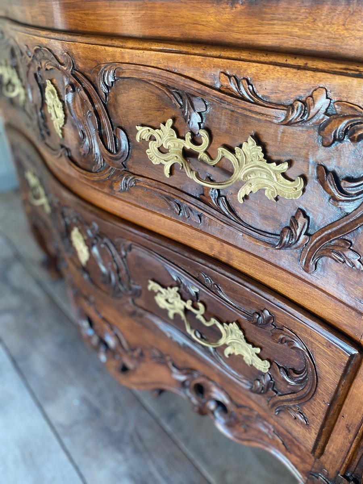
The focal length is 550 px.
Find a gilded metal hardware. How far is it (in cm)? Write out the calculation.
Location: (240, 162)
Endpoints: (136, 135), (301, 188)
Apparent span = √((301 - 136)² + (188 - 135)²) = 173 px
Actual span ≈ 17.0 cm
Distance = focal length · actual span / apparent span = 550 · 17.0 / 173 = 54.0 cm
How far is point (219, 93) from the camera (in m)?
0.512
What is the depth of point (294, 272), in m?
0.550
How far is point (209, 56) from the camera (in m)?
0.505
